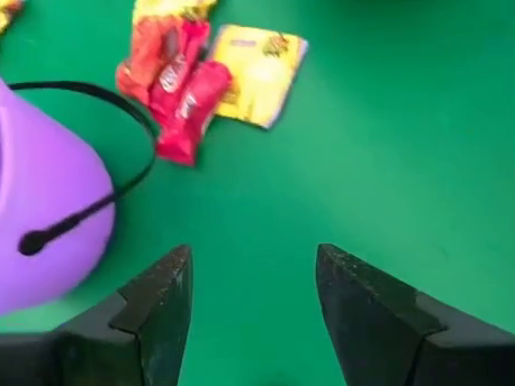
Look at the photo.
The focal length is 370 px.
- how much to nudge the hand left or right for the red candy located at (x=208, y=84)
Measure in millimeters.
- left 21 millimeters
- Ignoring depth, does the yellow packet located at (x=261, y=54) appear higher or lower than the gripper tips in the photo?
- higher
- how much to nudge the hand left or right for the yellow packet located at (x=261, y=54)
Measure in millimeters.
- right 21 millimeters
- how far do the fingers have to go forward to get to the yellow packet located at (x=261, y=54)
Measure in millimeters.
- 220 millimeters
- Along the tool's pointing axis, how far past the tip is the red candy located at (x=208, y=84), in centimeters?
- 20.2 centimeters
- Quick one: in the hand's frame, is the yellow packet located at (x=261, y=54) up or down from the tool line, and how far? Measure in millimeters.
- up 62 millimeters
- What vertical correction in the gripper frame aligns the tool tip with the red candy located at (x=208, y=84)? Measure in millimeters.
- up 40 millimeters
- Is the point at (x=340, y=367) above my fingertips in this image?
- no
